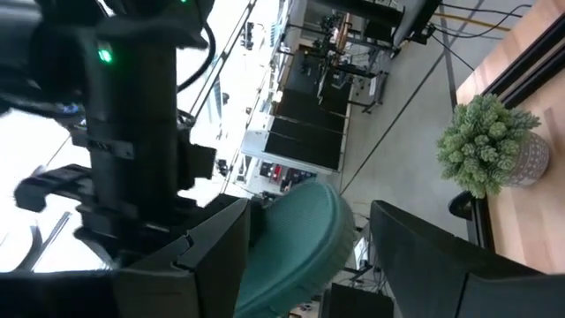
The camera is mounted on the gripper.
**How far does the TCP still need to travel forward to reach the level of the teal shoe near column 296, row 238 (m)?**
~0.052 m

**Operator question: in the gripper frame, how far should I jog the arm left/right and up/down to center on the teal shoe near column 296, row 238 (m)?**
left by 0.003 m; down by 0.049 m

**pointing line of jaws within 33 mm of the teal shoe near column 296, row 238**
no

